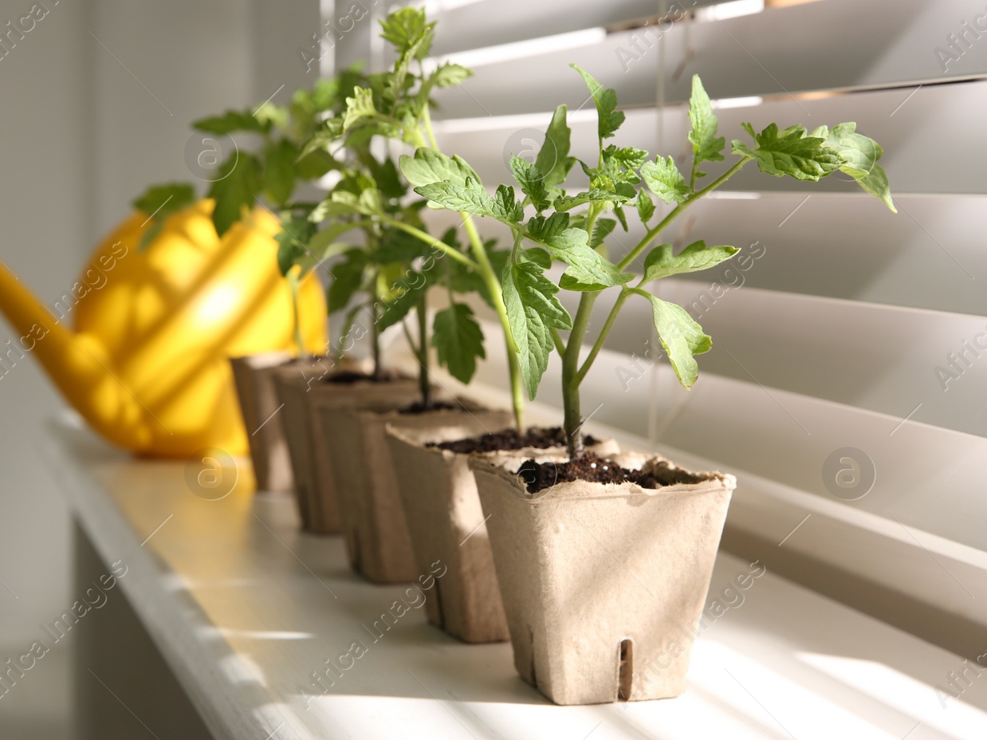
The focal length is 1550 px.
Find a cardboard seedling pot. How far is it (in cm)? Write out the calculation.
Pixel: (604, 577)
Endpoints: (589, 482), (619, 697)
Size in the image = sqrt((619 - 589)^2 + (697 - 482)^2) = 217 px
True size ≈ 7.5 cm
Distance = focal length * true size / size in the image = 1550 * 7.5 / 217 = 53.6 cm
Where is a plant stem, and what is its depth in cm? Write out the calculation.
Pixel: (502, 318)
Endpoints: (466, 214), (523, 431)
Size in the image = sqrt((523 - 466)^2 + (431 - 214)^2) = 224 px
True size ≈ 8.8 cm
Distance = focal length * true size / size in the image = 1550 * 8.8 / 224 = 60.9 cm
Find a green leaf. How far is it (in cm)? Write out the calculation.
Pixel: (532, 318)
Endpoints: (527, 261), (533, 399)
Size in the image = sqrt((533 - 527)^2 + (399 - 261)^2) = 138 px
True size ≈ 4.5 cm
Distance = focal length * true size / size in the image = 1550 * 4.5 / 138 = 50.5 cm
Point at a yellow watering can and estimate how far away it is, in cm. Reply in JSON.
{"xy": [151, 322], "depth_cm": 90.7}
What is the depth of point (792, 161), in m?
0.508
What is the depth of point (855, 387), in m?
0.614
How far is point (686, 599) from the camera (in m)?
0.539
